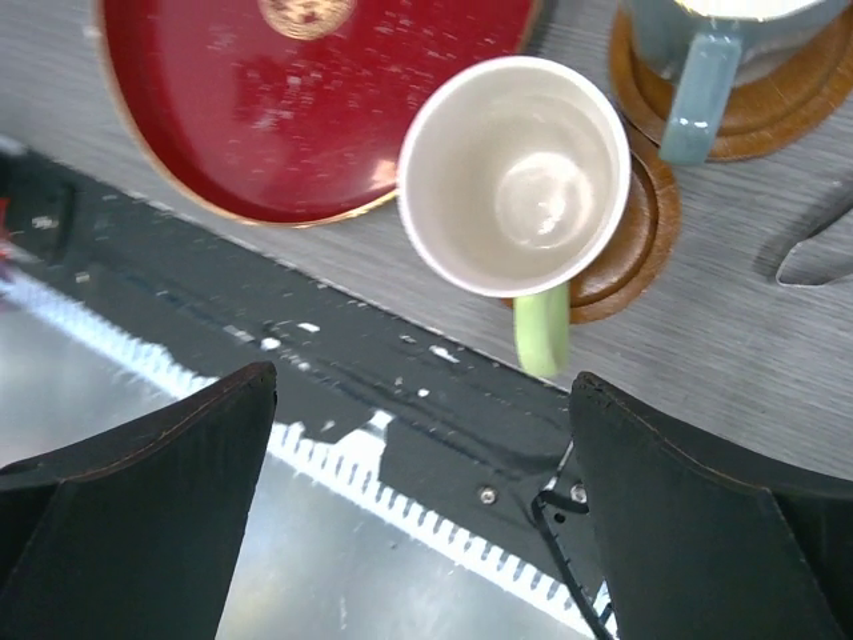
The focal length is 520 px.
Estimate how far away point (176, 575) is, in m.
0.095
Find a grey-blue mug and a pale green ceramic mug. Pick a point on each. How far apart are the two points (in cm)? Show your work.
Grey-blue mug: pixel (712, 47), depth: about 15.6 cm
Pale green ceramic mug: pixel (513, 172), depth: about 26.9 cm
Gap in the image plane: about 4.3 cm
Depth gap = 26.9 - 15.6 = 11.3 cm
Straight-line distance = sqrt(gap in the image plane^2 + depth gap^2) = sqrt(4.3^2 + 11.3^2) = 12.1 cm
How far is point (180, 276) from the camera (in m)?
0.378
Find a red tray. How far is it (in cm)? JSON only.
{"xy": [273, 107], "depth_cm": 33.1}
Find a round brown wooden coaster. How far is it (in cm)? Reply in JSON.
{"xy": [775, 110], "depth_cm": 23.4}
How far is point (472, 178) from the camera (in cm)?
23.9
